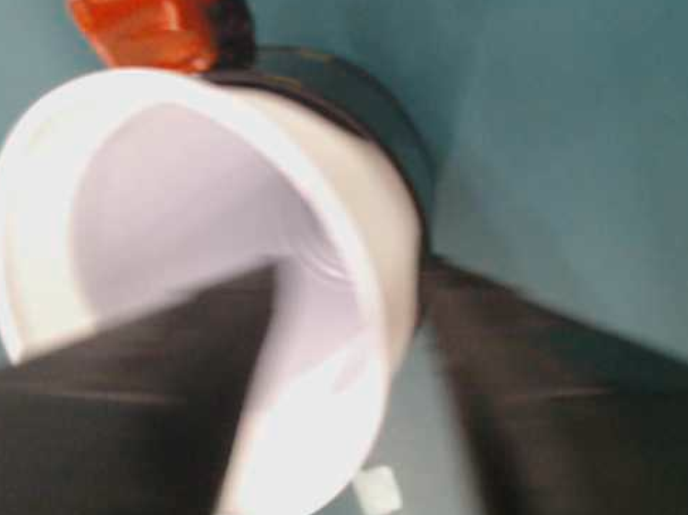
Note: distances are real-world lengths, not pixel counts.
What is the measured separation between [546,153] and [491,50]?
30 mm

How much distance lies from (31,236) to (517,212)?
0.396 ft

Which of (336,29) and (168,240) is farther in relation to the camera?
(336,29)

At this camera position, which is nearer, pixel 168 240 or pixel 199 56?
pixel 199 56

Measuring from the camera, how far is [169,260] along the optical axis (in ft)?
0.621

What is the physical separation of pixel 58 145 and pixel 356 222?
6.0 centimetres

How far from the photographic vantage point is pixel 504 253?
23.3 centimetres

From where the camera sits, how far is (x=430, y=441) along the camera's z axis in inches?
9.92

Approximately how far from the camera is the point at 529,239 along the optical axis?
0.231m

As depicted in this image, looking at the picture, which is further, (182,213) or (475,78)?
(475,78)

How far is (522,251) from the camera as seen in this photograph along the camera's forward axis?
23.2 cm

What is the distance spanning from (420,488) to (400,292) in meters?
0.128

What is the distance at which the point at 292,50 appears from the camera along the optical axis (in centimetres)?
21.7

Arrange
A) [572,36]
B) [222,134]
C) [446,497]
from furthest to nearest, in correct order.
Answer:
[446,497] → [572,36] → [222,134]

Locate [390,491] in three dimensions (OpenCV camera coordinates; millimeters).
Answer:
(14, 69, 259)

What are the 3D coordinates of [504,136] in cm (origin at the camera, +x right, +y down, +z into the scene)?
(4.0, -3.0, 22.3)

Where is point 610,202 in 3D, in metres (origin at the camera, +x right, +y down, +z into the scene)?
(0.068, -0.014, 0.225)

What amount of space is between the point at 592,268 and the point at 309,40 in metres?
0.094

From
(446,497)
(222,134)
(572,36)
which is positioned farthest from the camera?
(446,497)

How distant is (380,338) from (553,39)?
0.371 ft

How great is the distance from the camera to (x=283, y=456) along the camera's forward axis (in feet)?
0.546

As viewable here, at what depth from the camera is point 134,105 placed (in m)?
0.158

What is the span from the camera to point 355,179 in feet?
0.471
